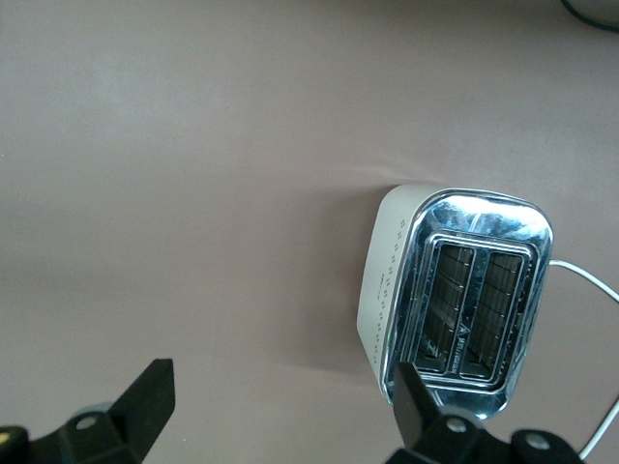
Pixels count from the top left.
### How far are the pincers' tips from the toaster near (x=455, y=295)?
roughly 280 mm

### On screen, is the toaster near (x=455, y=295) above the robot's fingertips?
yes

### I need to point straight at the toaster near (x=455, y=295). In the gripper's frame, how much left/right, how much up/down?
163 mm to the right and 32 mm down

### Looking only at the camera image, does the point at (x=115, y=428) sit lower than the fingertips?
yes

